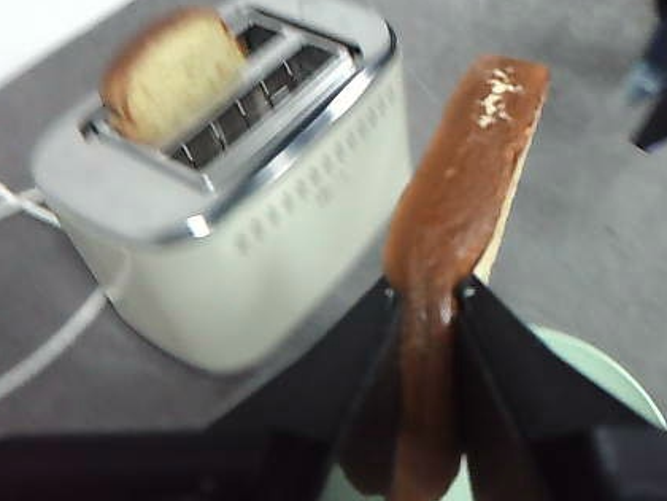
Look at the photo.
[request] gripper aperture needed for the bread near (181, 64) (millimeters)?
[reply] 63 mm
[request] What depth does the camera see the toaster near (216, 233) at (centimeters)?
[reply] 41.9 cm
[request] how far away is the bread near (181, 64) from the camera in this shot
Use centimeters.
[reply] 48.5 cm
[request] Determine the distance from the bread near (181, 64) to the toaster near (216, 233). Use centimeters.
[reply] 13.2 cm
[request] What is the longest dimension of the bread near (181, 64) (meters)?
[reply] 0.102 m
